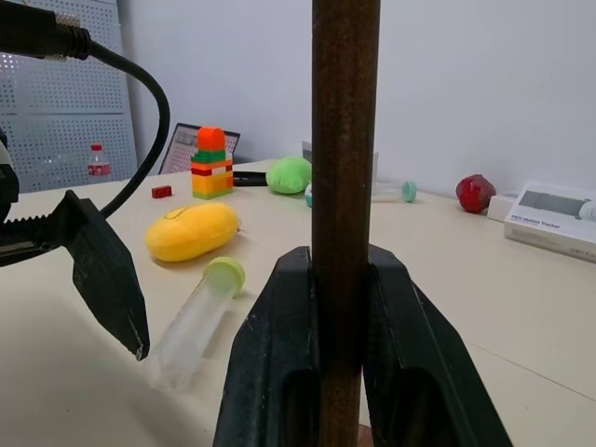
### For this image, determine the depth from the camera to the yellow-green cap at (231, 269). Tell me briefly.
Estimated at 0.318m.

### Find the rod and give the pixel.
(345, 140)

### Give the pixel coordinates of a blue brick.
I'd need a view that shows the blue brick, and this one doesn't.

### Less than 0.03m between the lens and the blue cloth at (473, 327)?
I don't see a blue cloth.

